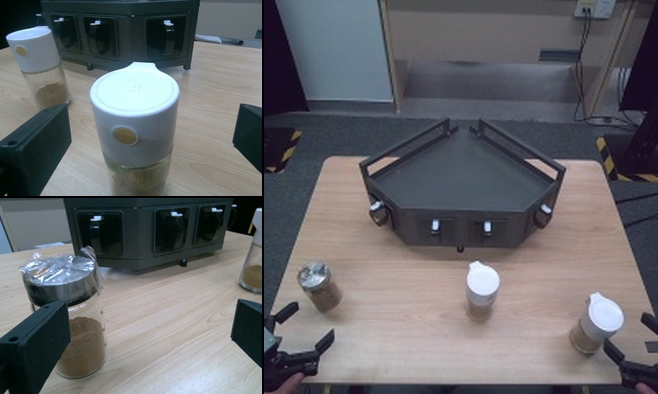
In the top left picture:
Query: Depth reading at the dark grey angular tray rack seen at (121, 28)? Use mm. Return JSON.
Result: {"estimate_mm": 341}
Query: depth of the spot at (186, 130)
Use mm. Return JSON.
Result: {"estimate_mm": 264}
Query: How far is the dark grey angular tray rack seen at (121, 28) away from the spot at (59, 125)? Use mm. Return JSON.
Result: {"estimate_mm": 297}
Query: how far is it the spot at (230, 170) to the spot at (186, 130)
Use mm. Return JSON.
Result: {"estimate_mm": 77}
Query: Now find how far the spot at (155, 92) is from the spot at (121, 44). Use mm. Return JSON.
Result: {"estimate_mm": 269}
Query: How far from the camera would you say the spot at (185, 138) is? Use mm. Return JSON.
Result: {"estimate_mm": 251}
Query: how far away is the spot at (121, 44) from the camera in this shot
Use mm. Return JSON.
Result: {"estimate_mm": 359}
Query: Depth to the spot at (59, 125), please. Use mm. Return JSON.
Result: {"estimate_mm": 82}
